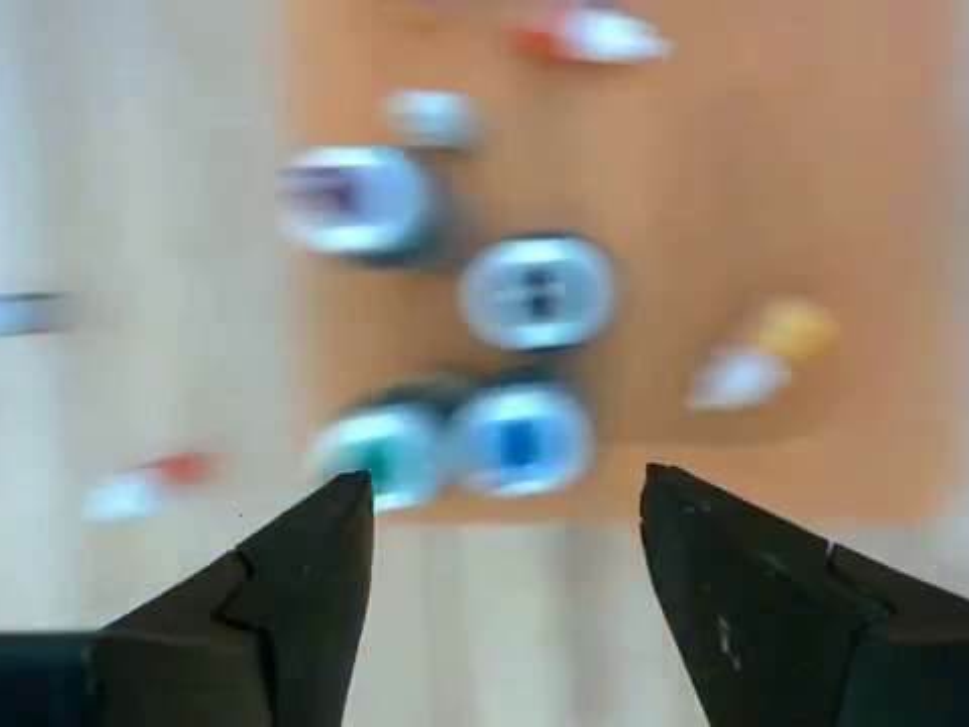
gripper line-up move for the grey-topped bottle at pixel (537, 289) (cm; positive means left and up) = -2.4, 0.2
the red-tipped dropper at pixel (586, 33) lateral offset from jaws (cm; count left as positive) = -4.1
closer object to fingertips the green-capped bottle at pixel (382, 449) vs the yellow-tipped dropper at pixel (760, 340) = green-capped bottle
the blue-capped bottle at pixel (521, 437) fingertip range (cm) = 6.5
